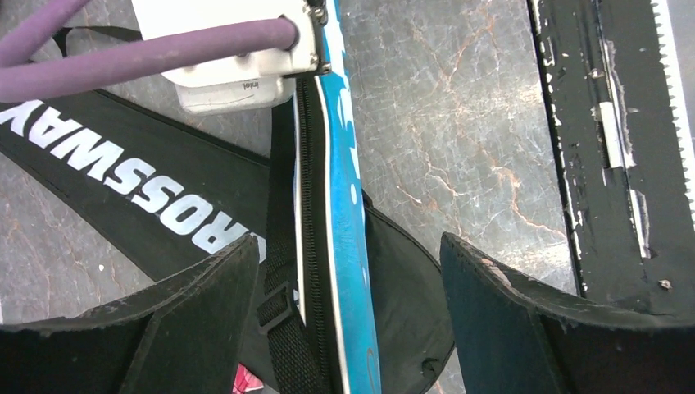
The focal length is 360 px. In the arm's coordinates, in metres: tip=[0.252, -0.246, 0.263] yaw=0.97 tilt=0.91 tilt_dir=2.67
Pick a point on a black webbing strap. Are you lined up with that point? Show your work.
Black webbing strap: pixel (297, 373)
Going straight down, the gripper lands at: (387, 219)
Offset right in the image: about -0.021 m
Offset up in the image: about -0.053 m
Image right, in the arm's axes = (cos(yaw), sin(yaw)) = (cos(0.97), sin(0.97)) = (0.565, 0.825)
Image up, in the arm's axes = (-sin(yaw), cos(yaw)) = (-0.825, 0.565)
Move = offset right * image right + offset up * image up = -0.021 * (0.565, 0.825) + (-0.053) * (-0.825, 0.565) = (0.032, -0.047) m
Goal = tip + move = (0.252, -0.246) + (0.032, -0.047) = (0.284, -0.293) m
Distance to move = sqrt(0.032^2 + (-0.047)^2) = 0.057 m
Lined up (within 0.02 m)? 0.057 >= 0.02, so no
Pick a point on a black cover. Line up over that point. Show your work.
Black cover: pixel (220, 172)
Going straight down, the gripper lands at: (387, 219)
Offset right in the image: about -0.192 m
Offset up in the image: about 0.054 m
Image right, in the arm's axes = (cos(yaw), sin(yaw)) = (cos(0.97), sin(0.97)) = (0.565, 0.825)
Image up, in the arm's axes = (-sin(yaw), cos(yaw)) = (-0.825, 0.565)
Move = offset right * image right + offset up * image up = -0.192 * (0.565, 0.825) + 0.054 * (-0.825, 0.565) = (-0.153, -0.128) m
Goal = tip + move = (0.252, -0.246) + (-0.153, -0.128) = (0.099, -0.374) m
Distance to move = sqrt((-0.153)^2 + (-0.128)^2) = 0.199 m
Already lined up (within 0.02 m)? 0.199 >= 0.02, so no
